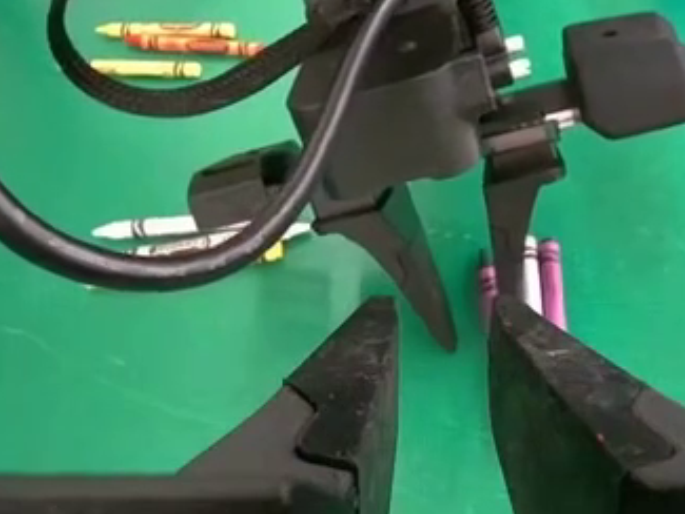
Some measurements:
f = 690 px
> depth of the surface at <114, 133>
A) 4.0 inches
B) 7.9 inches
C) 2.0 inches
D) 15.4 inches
D) 15.4 inches
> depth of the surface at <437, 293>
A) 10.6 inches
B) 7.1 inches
A) 10.6 inches
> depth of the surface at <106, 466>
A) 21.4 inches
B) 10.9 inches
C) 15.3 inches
B) 10.9 inches
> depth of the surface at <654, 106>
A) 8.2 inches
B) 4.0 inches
A) 8.2 inches
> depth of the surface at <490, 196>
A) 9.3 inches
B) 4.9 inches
A) 9.3 inches
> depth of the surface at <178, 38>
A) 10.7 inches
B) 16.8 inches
B) 16.8 inches
